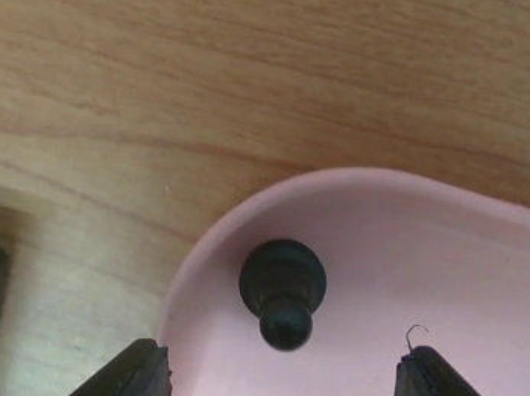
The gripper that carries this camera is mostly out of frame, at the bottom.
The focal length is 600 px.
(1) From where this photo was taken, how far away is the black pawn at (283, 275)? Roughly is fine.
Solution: Looks like 10 centimetres.
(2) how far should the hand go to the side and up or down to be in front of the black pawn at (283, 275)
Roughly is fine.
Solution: 0 centimetres to the left and 1 centimetre up, roughly.
